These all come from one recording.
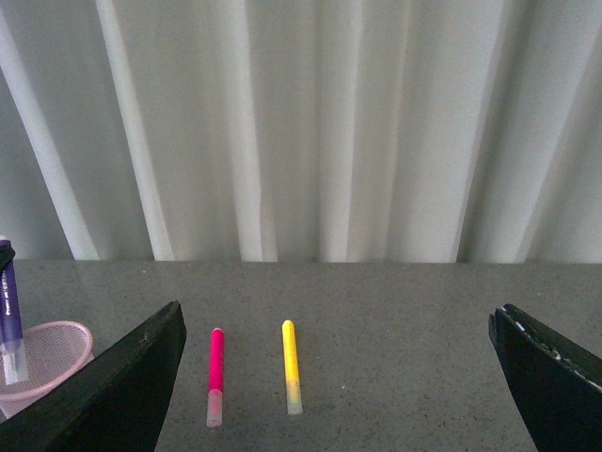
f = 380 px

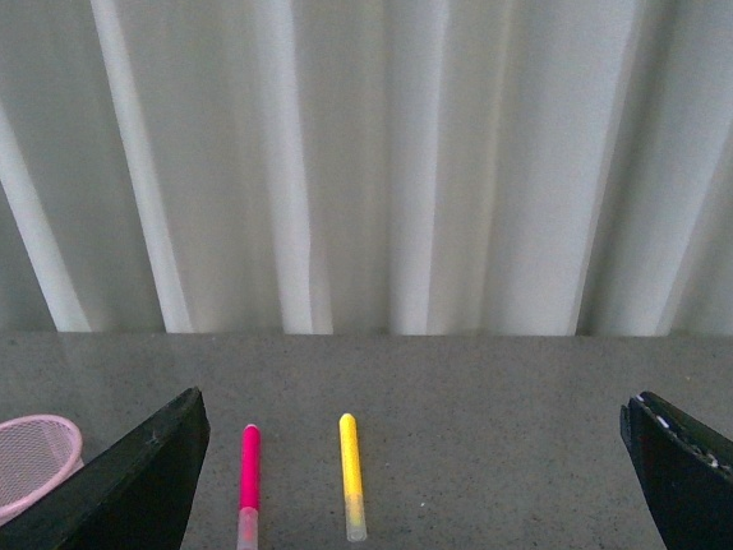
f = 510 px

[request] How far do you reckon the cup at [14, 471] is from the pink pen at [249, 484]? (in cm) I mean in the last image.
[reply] 18 centimeters
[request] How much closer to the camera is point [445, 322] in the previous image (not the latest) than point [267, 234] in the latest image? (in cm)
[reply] 11 centimeters
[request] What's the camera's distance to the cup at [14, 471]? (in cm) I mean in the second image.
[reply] 38 centimeters
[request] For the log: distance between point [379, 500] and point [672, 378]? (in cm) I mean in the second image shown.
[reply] 37 centimeters
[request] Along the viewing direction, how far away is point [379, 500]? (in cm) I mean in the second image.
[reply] 42 centimeters
